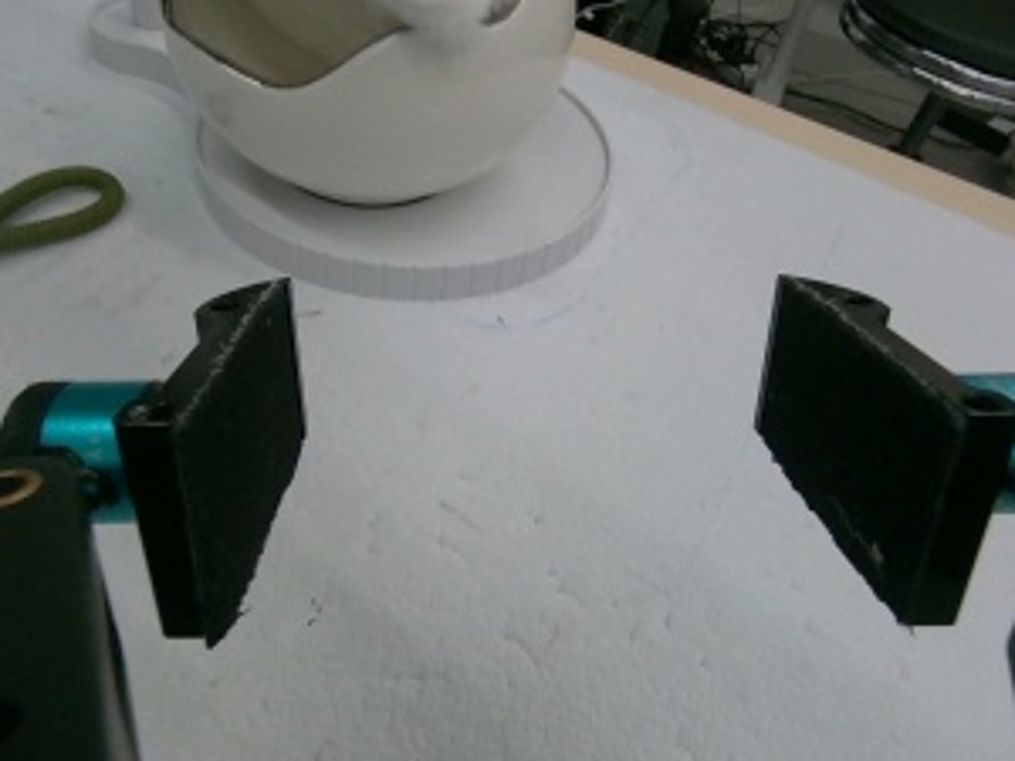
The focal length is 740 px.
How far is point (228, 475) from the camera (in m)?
0.09
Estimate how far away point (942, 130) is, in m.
1.77
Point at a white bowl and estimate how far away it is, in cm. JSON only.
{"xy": [377, 113], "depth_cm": 20.7}
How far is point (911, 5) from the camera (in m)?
0.84
